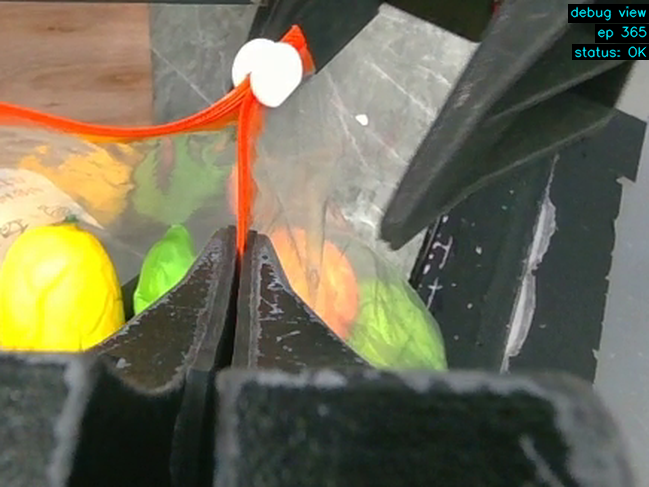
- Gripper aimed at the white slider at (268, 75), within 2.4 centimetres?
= yes
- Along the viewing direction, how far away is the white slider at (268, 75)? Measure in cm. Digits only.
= 17.2
